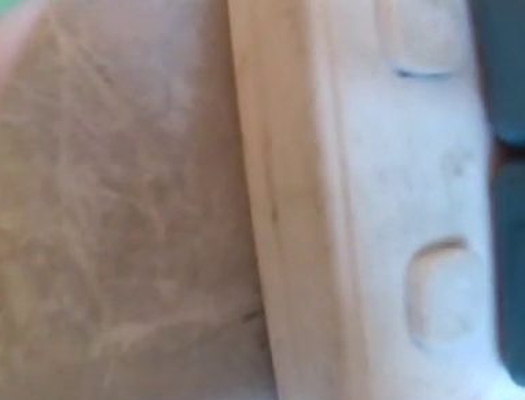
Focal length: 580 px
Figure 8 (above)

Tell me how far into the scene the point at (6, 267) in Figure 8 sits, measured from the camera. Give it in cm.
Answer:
8.5
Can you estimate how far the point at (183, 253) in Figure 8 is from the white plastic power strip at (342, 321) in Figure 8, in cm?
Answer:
3.3
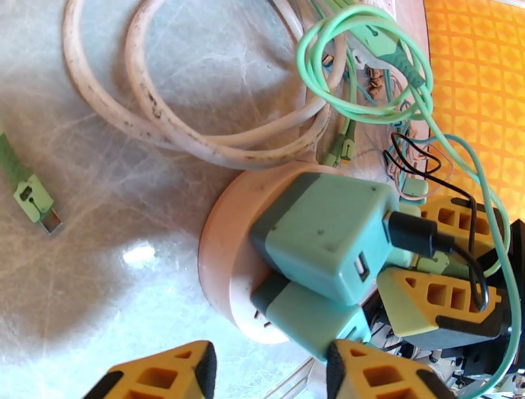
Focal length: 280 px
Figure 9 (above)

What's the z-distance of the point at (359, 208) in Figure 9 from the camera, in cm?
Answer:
9.4
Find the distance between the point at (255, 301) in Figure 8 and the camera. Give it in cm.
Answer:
10.6
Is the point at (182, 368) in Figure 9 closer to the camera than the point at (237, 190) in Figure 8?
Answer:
yes
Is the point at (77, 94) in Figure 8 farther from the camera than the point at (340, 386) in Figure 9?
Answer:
yes
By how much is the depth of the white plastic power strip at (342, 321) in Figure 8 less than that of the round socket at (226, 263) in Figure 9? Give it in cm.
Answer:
3.1
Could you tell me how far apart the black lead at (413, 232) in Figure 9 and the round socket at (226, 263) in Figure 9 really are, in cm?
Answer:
7.4
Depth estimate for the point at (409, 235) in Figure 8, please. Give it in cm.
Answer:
8.3
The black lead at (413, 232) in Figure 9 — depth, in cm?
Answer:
8.9
